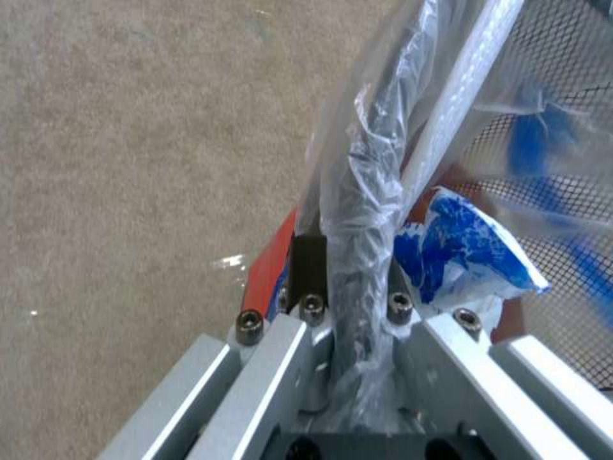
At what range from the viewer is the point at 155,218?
0.464 meters

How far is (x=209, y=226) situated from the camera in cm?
49.1

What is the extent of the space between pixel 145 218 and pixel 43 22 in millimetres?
315

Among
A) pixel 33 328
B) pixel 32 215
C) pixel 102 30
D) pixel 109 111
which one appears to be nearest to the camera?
pixel 33 328

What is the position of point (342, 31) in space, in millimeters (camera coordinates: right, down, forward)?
(93, -380, 801)

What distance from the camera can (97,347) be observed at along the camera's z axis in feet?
1.258

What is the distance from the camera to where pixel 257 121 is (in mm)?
599

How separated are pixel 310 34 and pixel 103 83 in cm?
45.3

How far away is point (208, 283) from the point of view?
46.0cm

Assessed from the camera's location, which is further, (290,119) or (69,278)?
(290,119)

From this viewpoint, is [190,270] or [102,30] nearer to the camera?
[190,270]

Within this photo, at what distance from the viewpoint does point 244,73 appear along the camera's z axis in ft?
2.062

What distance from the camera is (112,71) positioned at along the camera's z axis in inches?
20.57

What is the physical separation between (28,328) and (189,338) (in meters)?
0.181

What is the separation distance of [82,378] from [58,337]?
0.048 metres

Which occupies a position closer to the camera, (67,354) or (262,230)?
(67,354)

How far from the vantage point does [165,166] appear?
498 millimetres

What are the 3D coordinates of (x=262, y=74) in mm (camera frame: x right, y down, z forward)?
(-91, -239, 646)

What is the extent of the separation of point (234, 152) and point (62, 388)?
34.8cm

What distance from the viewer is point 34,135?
442 millimetres

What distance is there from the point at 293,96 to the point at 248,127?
0.127 m

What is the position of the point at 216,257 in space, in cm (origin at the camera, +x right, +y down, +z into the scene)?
(-13.7, 3.4, 47.9)

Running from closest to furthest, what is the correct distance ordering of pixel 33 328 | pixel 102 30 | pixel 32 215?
1. pixel 33 328
2. pixel 32 215
3. pixel 102 30
